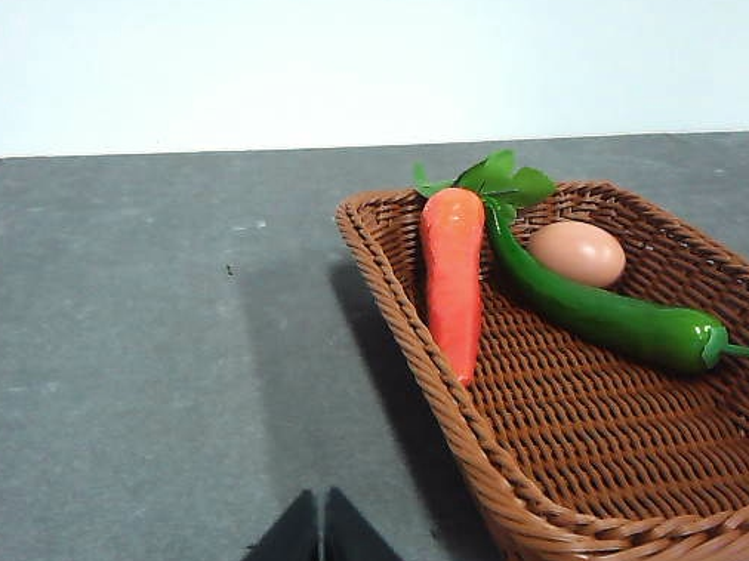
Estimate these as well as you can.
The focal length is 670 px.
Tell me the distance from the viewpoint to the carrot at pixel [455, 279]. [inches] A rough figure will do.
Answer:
about 14in
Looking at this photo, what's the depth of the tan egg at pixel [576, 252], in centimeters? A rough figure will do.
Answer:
about 40cm
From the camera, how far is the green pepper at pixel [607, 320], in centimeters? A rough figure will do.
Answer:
about 36cm
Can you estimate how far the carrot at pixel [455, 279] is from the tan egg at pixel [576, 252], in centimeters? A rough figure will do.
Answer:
about 9cm
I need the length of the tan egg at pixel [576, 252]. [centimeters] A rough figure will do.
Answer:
about 6cm
